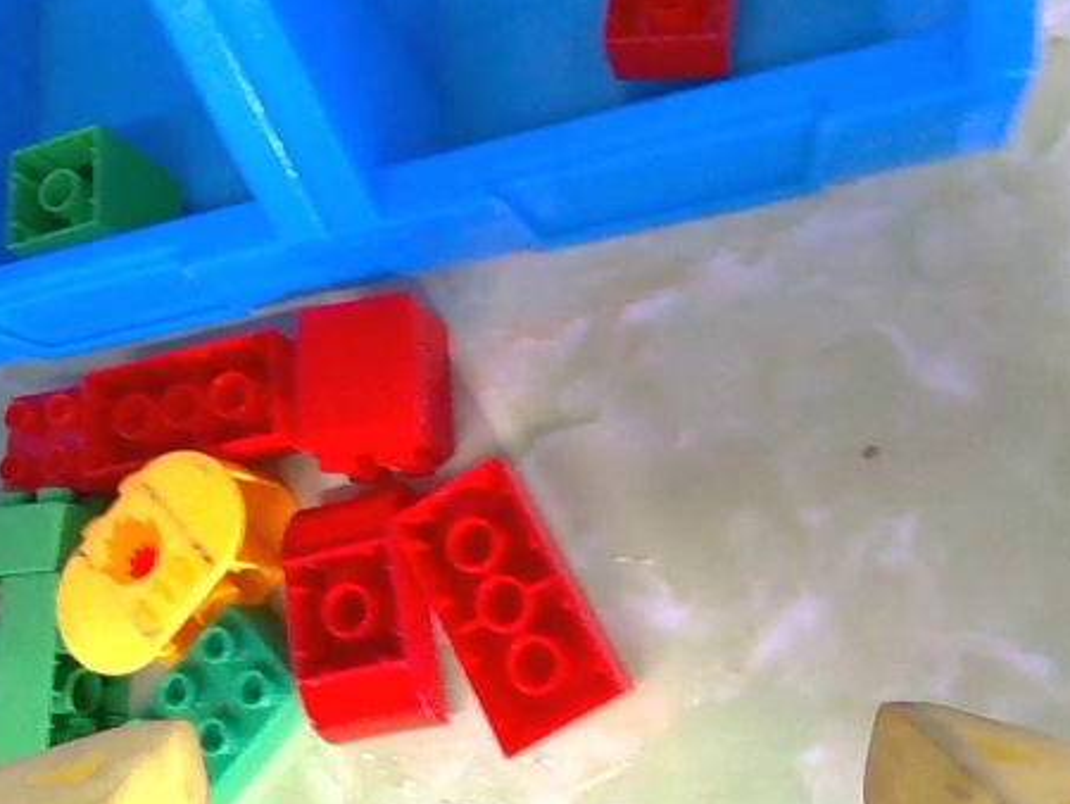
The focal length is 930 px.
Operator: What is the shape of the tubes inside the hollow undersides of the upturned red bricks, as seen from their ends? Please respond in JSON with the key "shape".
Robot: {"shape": "circular"}
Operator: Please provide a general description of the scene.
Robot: Several plastic toy bricks, mostly red and green, lie in a group on a pale, marbled surface, together with a yellow piece. Beside them is a blue plastic tray with compartments, which holds a green brick and a red brick. The tips of two gripper fingers are visible at the lower edge of the view.
Operator: Grasp planning: width of the red bricks at 512,605? In centimetres, please. No need to be exact. Leave out the unit.
Robot: 3
Operator: Actual length of the red bricks at 512,605, please. In centimetres, please. No need to be exact. Leave out the unit.
Robot: 6
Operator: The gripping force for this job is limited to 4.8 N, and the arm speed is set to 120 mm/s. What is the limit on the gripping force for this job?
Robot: 4.8 N
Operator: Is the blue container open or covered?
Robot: The blue container is open.
